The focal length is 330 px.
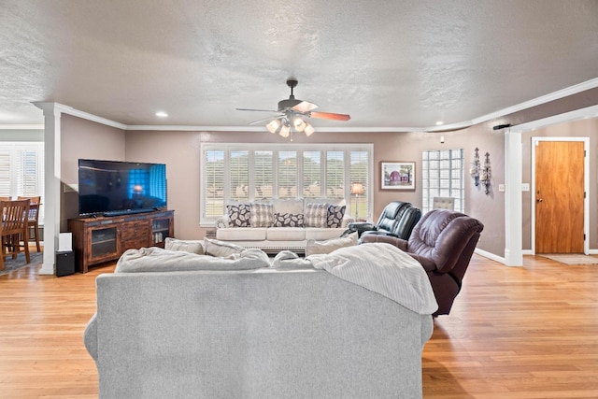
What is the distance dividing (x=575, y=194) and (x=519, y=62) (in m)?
4.28

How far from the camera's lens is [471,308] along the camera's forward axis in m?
3.49

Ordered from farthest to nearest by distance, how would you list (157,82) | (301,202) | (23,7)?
(301,202) → (157,82) → (23,7)

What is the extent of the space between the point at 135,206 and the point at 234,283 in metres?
5.05

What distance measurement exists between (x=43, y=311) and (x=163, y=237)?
3.01 metres

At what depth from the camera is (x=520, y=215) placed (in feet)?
17.6

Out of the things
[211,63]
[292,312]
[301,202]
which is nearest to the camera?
[292,312]

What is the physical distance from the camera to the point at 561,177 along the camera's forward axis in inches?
239

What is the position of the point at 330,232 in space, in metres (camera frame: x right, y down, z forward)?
(0.55, 0.58, 5.79)

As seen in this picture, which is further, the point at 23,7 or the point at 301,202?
the point at 301,202

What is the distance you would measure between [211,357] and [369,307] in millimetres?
882

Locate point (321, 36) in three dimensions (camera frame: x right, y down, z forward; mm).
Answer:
(187, -1330, 2676)

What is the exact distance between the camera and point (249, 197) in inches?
277

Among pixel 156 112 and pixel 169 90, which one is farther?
pixel 156 112

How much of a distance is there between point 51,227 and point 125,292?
171 inches

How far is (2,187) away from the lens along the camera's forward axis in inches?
275

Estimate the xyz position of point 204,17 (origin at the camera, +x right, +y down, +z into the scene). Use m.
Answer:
(-0.69, -1.32, 2.38)

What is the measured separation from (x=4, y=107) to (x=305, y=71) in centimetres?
523

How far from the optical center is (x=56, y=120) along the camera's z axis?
16.3 ft

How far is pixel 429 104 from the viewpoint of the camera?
5.02 metres

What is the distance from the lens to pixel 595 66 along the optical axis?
339 cm

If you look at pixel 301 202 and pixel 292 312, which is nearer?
pixel 292 312

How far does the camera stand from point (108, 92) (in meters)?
4.30
